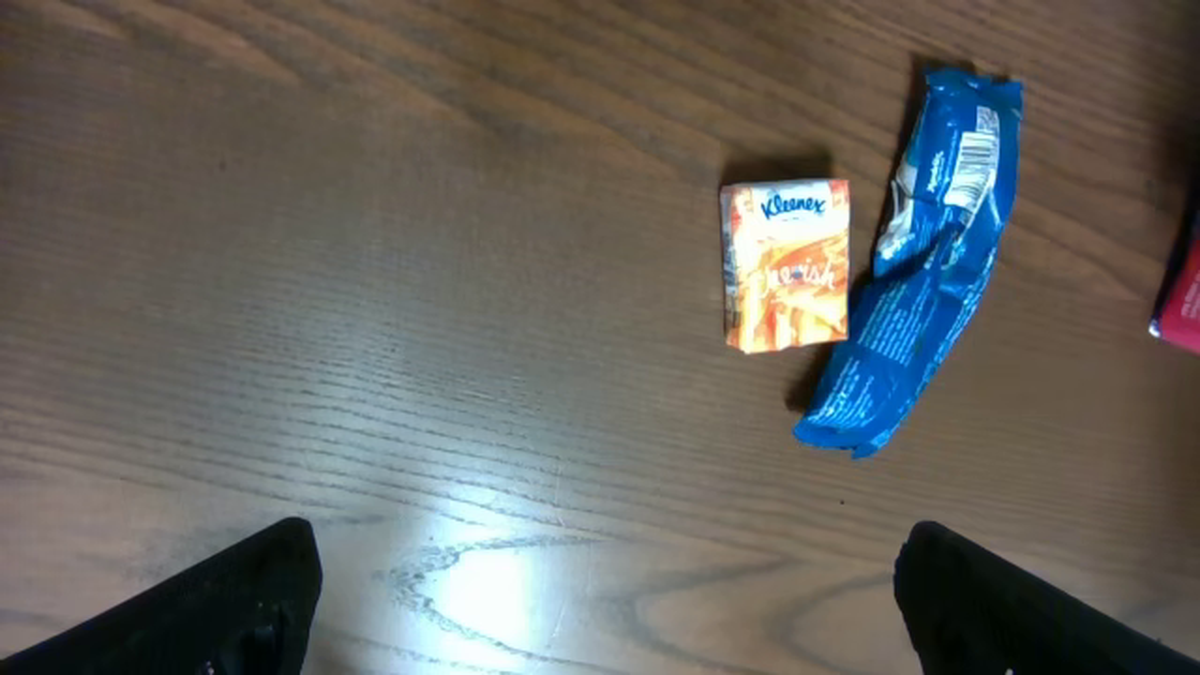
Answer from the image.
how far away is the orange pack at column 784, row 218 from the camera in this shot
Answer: The camera is separated from the orange pack at column 784, row 218 by 25.9 centimeters.
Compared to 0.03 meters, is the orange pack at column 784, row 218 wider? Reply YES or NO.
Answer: YES.
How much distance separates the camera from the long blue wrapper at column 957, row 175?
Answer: From the viewpoint of this photo, the long blue wrapper at column 957, row 175 is 26.8 centimeters away.
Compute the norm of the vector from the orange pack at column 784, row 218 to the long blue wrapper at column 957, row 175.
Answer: The actual distance between the orange pack at column 784, row 218 and the long blue wrapper at column 957, row 175 is close to 8.3 centimeters.
